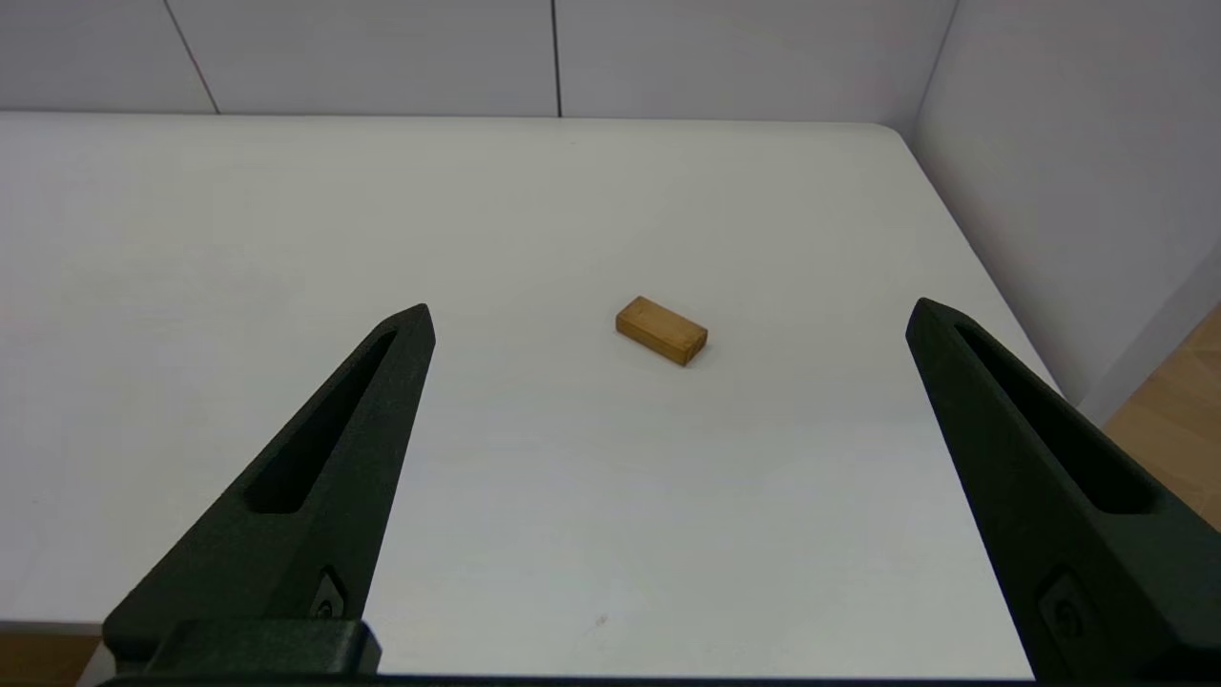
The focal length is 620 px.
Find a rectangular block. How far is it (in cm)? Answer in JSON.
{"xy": [661, 330], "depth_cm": 42.4}
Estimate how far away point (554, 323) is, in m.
0.458
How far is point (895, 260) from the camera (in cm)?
51.6
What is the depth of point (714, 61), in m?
0.666
